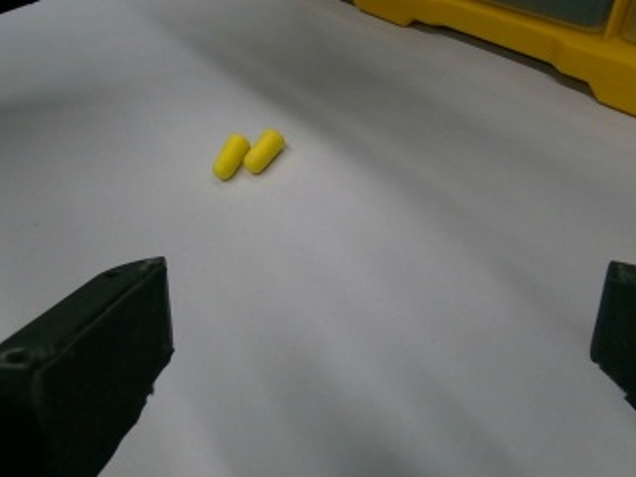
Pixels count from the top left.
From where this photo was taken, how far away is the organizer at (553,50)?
roughly 8.5 inches

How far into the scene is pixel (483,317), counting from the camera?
roughly 5.9 inches

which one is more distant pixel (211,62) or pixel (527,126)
pixel (211,62)

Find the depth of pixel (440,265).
roughly 6.6 inches

